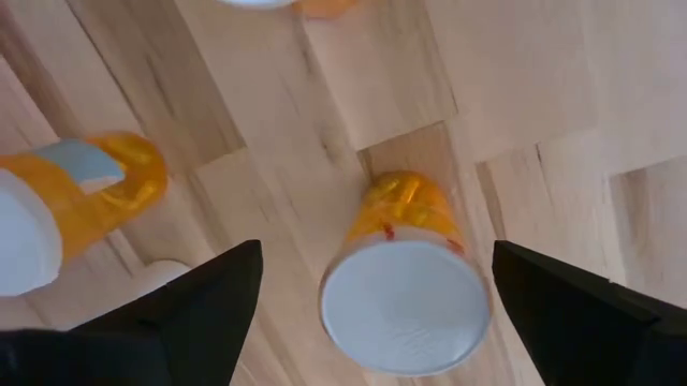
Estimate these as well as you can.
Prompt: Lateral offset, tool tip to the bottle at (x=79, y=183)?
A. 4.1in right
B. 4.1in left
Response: B

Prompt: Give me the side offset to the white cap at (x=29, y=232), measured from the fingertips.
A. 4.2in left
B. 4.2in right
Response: A

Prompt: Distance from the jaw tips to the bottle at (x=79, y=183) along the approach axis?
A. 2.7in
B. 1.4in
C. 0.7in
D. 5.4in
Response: C

